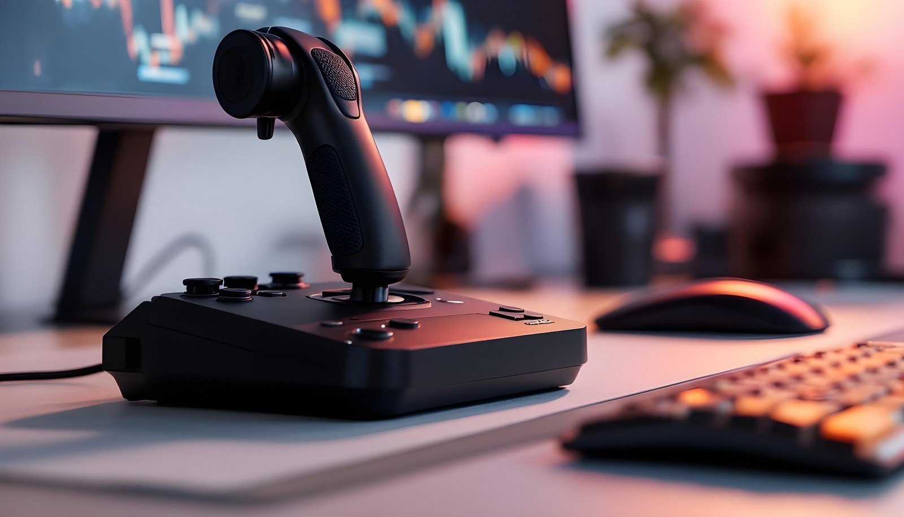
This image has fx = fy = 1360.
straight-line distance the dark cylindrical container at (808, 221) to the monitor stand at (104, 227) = 767 mm.
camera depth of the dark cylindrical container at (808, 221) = 1367 mm.
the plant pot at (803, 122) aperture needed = 92 mm.
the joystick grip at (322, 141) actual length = 133 mm.
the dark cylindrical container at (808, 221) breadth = 158 mm.
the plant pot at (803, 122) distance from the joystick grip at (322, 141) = 1014 mm.
